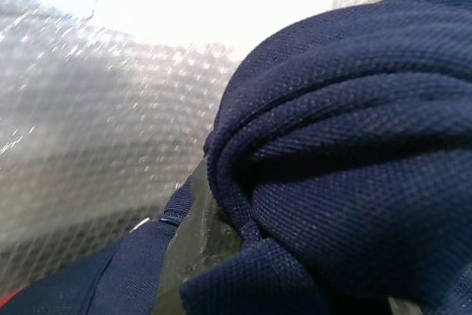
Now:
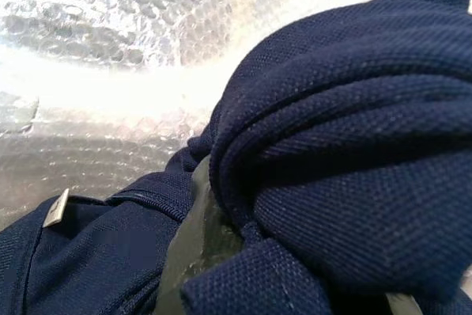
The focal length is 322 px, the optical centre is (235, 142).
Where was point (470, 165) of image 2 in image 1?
on the gripper
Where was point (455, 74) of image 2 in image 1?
on the gripper
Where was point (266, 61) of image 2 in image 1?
on the gripper
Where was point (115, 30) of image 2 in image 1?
out of view
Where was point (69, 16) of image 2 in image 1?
out of view
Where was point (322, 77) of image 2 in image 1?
on the gripper
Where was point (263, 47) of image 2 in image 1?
on the gripper
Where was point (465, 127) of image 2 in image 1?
on the gripper
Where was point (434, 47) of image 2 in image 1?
on the gripper
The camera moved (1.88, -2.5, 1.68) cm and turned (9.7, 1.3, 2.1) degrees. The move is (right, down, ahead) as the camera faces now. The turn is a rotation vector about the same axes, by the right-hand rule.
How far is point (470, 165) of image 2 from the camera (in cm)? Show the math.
In image 1: it moves with the camera, so can't triangulate
Depth: about 5.6 cm
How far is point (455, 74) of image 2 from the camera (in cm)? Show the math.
In image 1: it moves with the camera, so can't triangulate
Depth: about 5.8 cm
